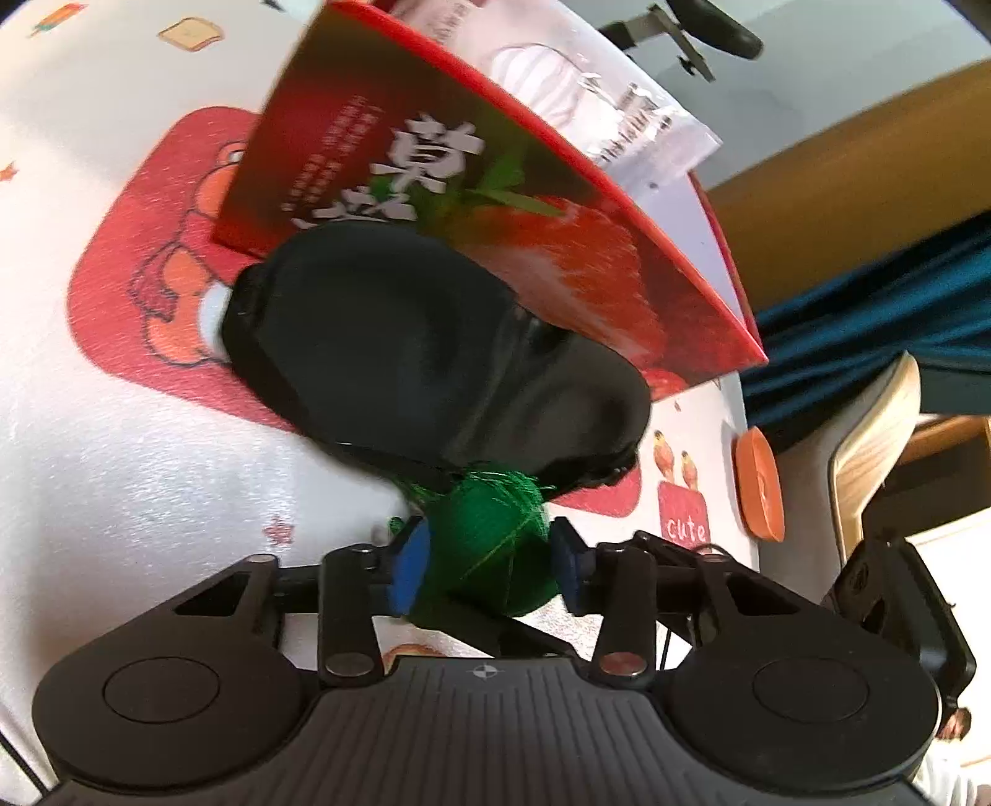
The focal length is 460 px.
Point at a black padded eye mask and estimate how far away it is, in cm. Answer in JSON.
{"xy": [370, 334], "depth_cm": 14.9}
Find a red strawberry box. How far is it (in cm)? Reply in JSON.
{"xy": [376, 124], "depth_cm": 11.4}
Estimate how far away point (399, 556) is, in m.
0.102
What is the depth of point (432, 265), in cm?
14.0
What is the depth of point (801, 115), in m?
0.536
